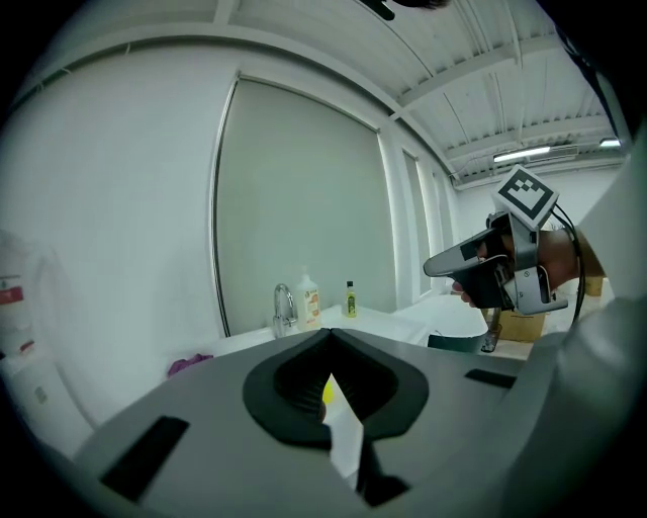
Tell me which of the spot at (383,282) and the spot at (458,268) is more distant from the lens.
The spot at (383,282)
Please tell me whether the spot at (329,121) or the spot at (365,159) is farther from the camera.
The spot at (365,159)
I need to know: is the spot at (369,295) nearer the camera than the spot at (325,235) is?
No
So how far is the spot at (369,295) from the spot at (365,159) in millimetres?
~1332mm
If I'm looking through this camera, how far away is the spot at (255,227) in millimetres?
~791mm
I'd like to know the distance between the spot at (329,121) and the spot at (325,235). Report lengths in millimetres.
~1076mm
